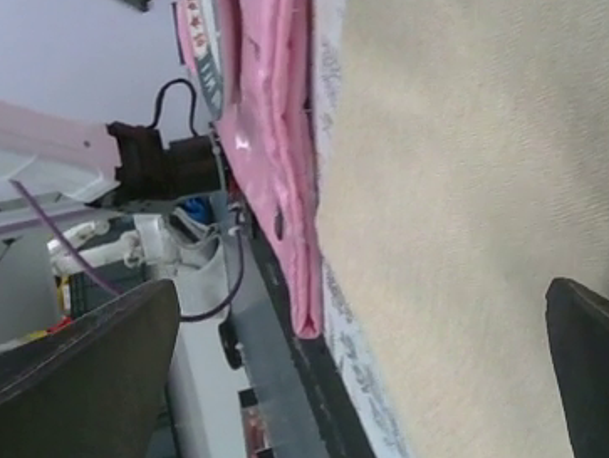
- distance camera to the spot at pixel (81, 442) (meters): 0.104
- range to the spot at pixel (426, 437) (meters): 0.304
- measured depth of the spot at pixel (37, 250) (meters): 1.374
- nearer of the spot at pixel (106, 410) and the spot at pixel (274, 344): spot at pixel (106, 410)
